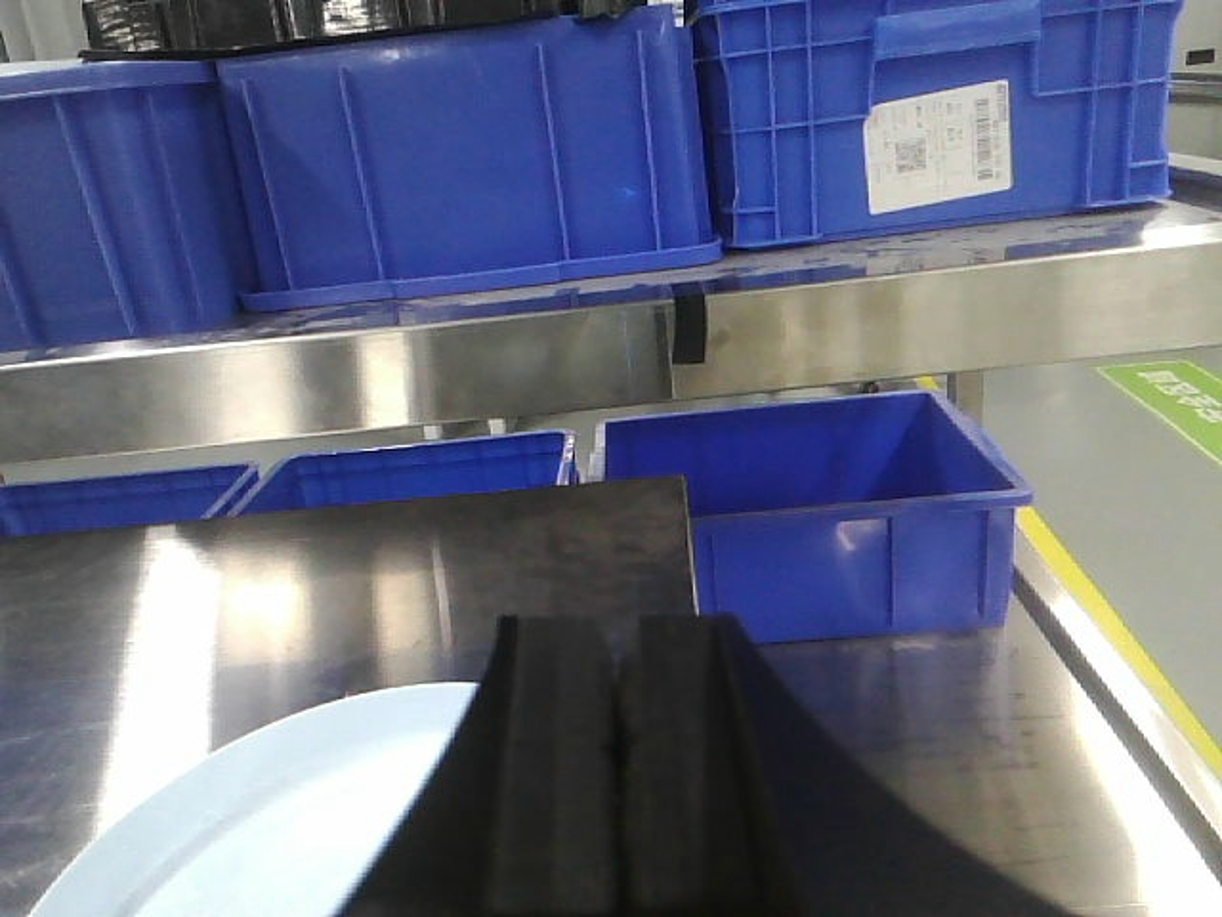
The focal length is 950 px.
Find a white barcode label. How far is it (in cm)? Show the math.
Position in the image: (940, 144)
Opposite edges: (866, 161), (1010, 133)
Size in pixels = sqrt((1010 - 866)**2 + (161 - 133)**2) = 147 px
Physical size ~ 9.8 cm
Distance = focal length * physical size / size in pixels = 950 * 9.8 / 147 = 63.3 cm
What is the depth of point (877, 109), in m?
0.647
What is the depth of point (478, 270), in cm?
67.2
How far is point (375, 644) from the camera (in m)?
0.402
